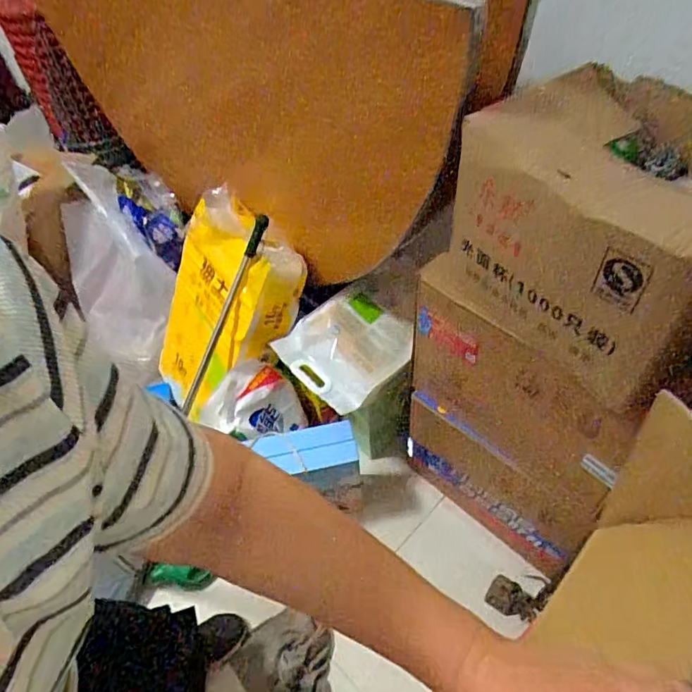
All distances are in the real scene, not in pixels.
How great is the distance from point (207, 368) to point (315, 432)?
34.5 centimetres

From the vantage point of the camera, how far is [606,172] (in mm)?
707

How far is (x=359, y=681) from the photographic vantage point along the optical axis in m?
1.069

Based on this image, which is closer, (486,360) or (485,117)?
(485,117)

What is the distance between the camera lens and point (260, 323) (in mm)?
1146

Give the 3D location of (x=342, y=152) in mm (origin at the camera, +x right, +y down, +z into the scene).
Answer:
(-5, -289, 769)

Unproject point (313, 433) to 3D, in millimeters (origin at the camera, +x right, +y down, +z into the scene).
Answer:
(-70, 188, 1106)

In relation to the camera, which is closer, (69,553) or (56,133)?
(69,553)

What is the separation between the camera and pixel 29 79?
1657mm

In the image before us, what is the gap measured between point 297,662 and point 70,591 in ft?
3.263

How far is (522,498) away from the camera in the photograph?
1050mm

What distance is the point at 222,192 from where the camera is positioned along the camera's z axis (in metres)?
1.171

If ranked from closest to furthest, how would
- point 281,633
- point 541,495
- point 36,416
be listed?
point 36,416
point 541,495
point 281,633

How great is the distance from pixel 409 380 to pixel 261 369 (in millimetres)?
343

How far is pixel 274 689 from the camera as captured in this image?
1037mm

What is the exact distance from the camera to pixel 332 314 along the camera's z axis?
1.166 metres

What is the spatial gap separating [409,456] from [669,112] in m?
0.881

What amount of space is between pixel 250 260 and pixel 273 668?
84.4cm

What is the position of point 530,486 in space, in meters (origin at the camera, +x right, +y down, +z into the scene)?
(0.362, 0.275, 1.008)

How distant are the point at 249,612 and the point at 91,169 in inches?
48.98

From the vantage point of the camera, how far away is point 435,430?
112.9 centimetres

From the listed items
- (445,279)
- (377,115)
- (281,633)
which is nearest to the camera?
(377,115)

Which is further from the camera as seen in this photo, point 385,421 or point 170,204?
point 170,204
